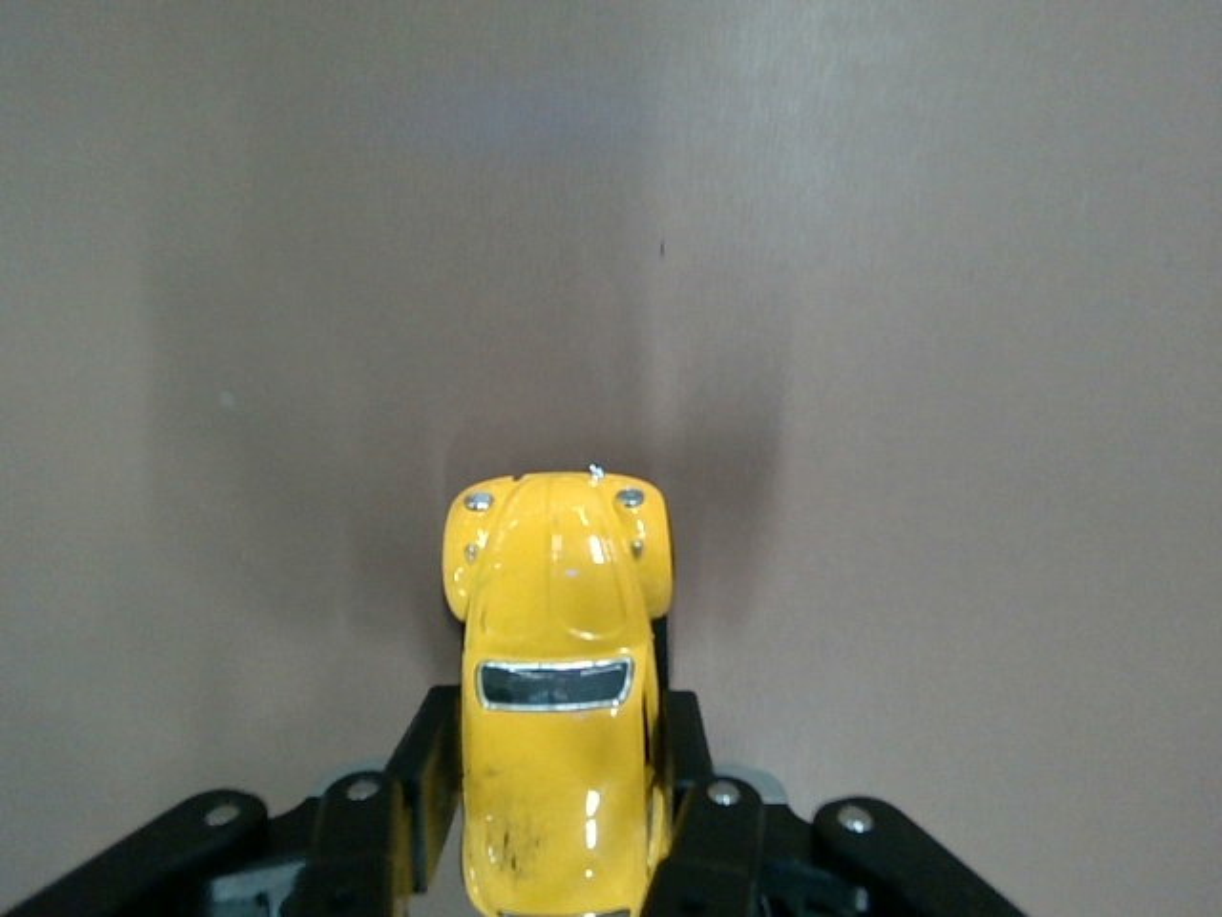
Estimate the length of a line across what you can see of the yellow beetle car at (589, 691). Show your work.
Physical size ≈ 3.8 cm
Edges: (463, 691), (659, 691)
Size in pixels = 659 − 463 = 196 px
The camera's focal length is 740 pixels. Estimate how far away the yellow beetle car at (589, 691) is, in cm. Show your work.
Depth = focal length × physical size / size in pixels = 740 × 3.8 / 196 = 14.3 cm
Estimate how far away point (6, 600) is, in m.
0.170
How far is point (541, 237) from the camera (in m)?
0.162
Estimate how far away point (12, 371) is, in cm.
16.5
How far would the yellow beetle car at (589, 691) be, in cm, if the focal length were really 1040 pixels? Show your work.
Depth = focal length × physical size / size in pixels = 1040 × 3.8 / 196 = 20.2 cm
